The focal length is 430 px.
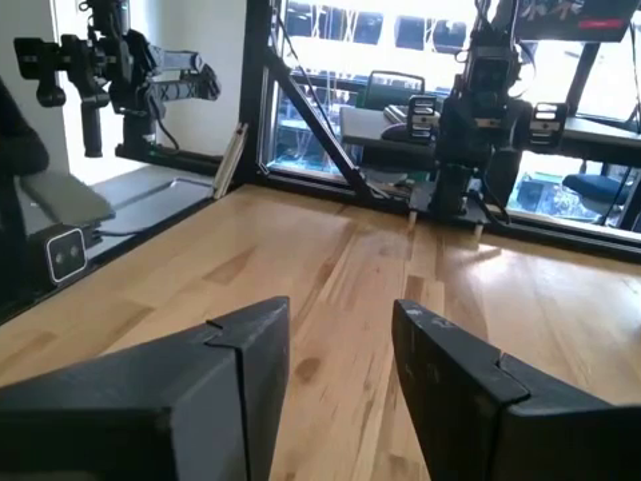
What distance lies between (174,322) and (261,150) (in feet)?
1.508

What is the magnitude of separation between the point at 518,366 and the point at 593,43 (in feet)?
4.184

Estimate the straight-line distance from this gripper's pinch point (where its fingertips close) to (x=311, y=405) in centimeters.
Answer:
23.6

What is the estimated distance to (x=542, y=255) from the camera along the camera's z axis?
660 mm

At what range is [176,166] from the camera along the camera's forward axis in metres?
0.835

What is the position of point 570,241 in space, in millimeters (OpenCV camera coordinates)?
(400, 1, 699)

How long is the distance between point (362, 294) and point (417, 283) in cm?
8.1

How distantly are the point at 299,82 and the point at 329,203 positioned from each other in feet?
0.736

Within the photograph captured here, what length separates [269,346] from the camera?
0.083 m

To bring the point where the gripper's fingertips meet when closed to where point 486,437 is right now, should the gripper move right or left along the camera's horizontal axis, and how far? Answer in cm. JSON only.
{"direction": "right", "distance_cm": 1.7}

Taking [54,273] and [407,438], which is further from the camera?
[54,273]

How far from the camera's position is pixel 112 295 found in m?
0.412

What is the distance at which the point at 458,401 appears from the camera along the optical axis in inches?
2.79

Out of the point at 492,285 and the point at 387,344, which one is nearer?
the point at 387,344

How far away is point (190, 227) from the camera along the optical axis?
58.0 cm

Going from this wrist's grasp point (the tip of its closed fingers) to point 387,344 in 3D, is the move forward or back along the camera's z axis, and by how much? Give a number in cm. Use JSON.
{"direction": "forward", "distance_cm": 29.4}

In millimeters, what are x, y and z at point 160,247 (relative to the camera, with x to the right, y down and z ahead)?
(-193, 9, 516)

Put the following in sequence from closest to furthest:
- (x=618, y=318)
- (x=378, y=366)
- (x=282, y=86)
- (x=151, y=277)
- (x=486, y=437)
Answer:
(x=486, y=437) → (x=378, y=366) → (x=151, y=277) → (x=618, y=318) → (x=282, y=86)

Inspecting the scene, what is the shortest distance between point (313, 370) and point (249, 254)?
0.707 ft

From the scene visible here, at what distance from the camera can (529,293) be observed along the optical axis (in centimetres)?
54.0

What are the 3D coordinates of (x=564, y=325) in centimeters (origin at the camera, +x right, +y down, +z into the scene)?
(26.7, 9.3, 48.0)

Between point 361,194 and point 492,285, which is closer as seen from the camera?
point 492,285

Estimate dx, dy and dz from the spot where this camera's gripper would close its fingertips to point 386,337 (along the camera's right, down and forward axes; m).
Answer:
(0.056, 0.074, 0.303)

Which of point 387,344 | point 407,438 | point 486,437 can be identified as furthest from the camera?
point 387,344

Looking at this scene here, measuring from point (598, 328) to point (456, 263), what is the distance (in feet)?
0.580

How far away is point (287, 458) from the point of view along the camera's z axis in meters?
0.275

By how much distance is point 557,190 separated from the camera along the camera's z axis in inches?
117.54
